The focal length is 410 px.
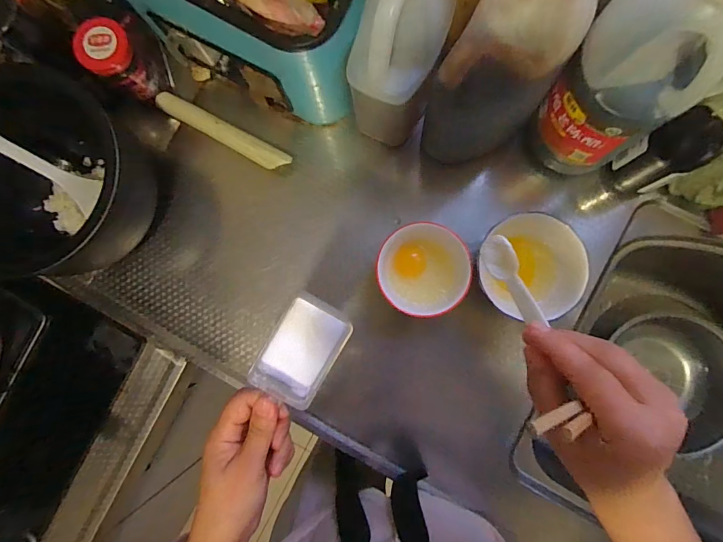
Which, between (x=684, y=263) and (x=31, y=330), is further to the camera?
(x=684, y=263)

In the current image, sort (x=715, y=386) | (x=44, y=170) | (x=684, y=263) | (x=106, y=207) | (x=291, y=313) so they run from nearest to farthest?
1. (x=291, y=313)
2. (x=106, y=207)
3. (x=44, y=170)
4. (x=715, y=386)
5. (x=684, y=263)

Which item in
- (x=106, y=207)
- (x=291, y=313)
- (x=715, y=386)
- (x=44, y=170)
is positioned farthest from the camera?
(x=715, y=386)

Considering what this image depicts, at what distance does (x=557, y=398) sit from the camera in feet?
0.782

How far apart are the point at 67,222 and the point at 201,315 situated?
0.229m

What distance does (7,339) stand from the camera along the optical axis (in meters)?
0.581

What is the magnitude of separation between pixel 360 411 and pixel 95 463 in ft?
1.281

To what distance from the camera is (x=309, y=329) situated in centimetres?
34.3

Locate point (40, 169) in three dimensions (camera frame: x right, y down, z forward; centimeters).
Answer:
(-43.0, -13.6, 54.3)

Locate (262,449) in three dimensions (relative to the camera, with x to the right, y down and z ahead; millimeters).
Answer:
(-76, 137, 310)

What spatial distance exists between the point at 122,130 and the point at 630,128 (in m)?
0.572

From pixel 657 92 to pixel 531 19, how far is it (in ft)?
0.489

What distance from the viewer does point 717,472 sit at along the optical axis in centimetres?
70.3

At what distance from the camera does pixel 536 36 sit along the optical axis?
0.332 metres

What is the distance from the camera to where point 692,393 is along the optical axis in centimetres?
67.4

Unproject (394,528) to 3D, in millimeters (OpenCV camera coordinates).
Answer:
(33, 260, 409)

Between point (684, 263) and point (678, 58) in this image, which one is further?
point (684, 263)

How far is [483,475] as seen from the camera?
628 millimetres

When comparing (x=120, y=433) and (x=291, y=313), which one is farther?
(x=120, y=433)

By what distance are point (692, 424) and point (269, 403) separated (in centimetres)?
74.0

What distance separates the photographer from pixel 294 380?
0.347 m

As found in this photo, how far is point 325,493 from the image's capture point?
557 millimetres

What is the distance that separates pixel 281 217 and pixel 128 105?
0.264 m
